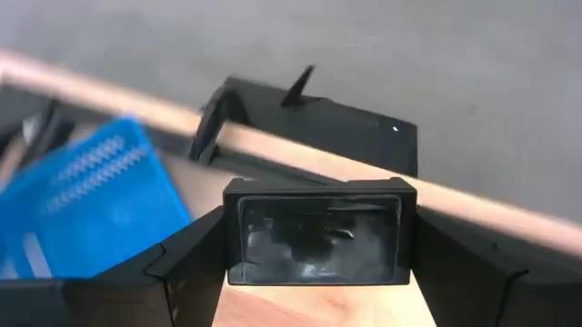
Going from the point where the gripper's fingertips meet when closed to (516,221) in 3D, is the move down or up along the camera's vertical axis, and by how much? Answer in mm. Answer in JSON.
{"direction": "down", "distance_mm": 26}

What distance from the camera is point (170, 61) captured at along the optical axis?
103.3cm

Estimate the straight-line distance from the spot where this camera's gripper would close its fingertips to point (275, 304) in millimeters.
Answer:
167

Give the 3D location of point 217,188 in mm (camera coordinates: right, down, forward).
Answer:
(-69, 20, 271)

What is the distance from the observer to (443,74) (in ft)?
3.262

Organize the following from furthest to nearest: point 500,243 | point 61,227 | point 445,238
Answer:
1. point 61,227
2. point 500,243
3. point 445,238

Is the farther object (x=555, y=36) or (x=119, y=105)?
(x=555, y=36)

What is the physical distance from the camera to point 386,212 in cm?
9.4

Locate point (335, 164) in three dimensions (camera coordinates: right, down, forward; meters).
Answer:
(0.037, -0.002, 0.260)

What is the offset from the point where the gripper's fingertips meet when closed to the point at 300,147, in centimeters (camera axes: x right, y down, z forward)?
(-0.3, -3.6, 15.8)

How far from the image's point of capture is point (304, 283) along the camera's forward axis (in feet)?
0.319

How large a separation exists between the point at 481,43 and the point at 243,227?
123.8cm

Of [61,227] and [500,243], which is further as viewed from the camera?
[61,227]

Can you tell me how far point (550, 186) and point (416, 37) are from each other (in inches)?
25.22

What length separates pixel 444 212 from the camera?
0.240 metres

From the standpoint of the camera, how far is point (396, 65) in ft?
3.315

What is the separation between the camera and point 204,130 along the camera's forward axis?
24.6 cm

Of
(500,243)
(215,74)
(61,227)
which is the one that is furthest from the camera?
(215,74)

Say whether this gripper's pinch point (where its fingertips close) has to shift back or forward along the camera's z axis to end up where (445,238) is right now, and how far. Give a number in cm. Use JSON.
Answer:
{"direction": "back", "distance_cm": 3.2}

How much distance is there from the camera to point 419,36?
1.043m

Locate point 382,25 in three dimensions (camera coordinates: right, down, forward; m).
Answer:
(0.324, -0.512, 1.063)

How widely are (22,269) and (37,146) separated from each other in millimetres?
108

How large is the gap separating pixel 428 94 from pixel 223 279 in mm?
1038

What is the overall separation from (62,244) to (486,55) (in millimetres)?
1240

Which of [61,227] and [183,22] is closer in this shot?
[61,227]

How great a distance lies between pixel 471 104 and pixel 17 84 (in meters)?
1.093

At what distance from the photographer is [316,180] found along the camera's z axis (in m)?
0.257
